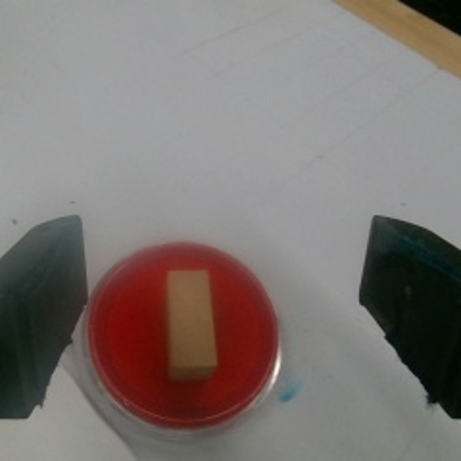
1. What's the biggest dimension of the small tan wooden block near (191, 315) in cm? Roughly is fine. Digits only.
4
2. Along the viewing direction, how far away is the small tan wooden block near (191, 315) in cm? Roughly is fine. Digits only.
15
